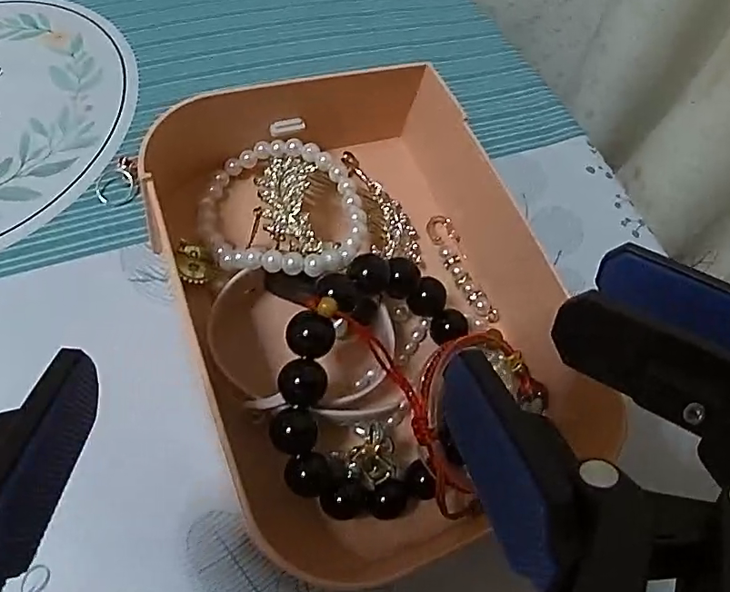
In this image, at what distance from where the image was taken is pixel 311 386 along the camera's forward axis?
0.551ft

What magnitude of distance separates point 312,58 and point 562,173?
6.02 inches

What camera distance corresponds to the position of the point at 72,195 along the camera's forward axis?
21.5cm

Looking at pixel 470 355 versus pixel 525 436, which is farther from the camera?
pixel 470 355

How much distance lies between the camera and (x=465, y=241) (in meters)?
0.243

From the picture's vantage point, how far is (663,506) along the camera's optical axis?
78 mm

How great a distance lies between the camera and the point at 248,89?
19.9 centimetres

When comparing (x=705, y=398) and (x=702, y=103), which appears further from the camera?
(x=702, y=103)

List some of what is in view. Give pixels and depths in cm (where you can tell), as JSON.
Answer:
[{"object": "pearl bracelet", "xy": [295, 260]}, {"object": "black bead bracelet", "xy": [311, 324]}, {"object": "pink tray", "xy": [483, 231], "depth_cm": 22.8}]

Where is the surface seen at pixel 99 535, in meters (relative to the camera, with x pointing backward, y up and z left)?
(-0.161, -0.084, 0.084)

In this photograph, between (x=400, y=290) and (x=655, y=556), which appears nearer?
(x=655, y=556)

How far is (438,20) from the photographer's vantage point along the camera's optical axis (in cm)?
33.4

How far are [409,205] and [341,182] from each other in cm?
4.5

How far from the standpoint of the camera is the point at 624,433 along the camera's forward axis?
0.561 feet

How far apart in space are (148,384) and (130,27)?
0.210m

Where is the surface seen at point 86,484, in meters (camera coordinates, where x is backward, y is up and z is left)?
(-0.168, -0.068, 0.092)

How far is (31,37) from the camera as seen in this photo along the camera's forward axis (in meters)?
0.252

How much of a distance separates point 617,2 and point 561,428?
0.966 ft
